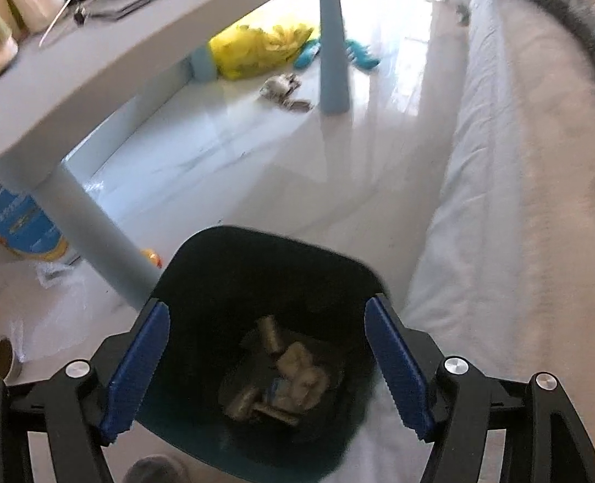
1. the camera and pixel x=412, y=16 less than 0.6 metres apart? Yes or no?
no
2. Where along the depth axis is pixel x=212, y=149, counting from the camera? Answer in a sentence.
In this image, the depth of pixel x=212, y=149 is roughly 80.8 centimetres.
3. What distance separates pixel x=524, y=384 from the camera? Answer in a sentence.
The z-distance from the camera to pixel x=524, y=384 is 7.5 centimetres.
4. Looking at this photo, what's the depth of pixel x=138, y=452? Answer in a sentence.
From where the picture was taken, pixel x=138, y=452 is about 44.6 centimetres away.
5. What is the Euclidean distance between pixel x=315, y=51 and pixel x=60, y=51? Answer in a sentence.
The Euclidean distance from pixel x=315, y=51 to pixel x=60, y=51 measures 86.8 centimetres.
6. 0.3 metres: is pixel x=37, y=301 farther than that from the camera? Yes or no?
yes
